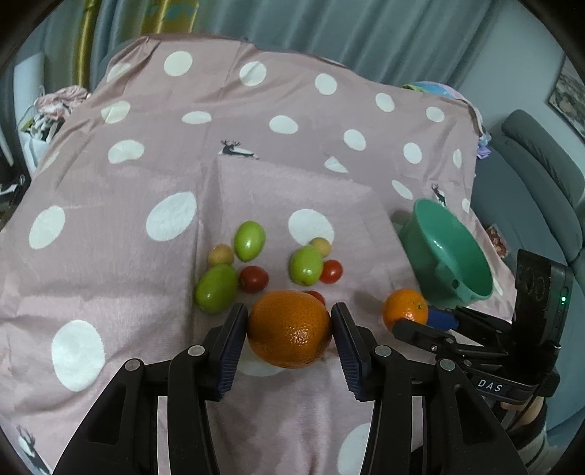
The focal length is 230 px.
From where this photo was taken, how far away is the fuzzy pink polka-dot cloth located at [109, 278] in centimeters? 17.3
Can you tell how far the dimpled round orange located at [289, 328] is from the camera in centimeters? 10.2
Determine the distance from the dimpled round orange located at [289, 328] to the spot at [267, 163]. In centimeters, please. 28.0
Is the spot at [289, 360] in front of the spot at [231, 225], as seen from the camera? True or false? true
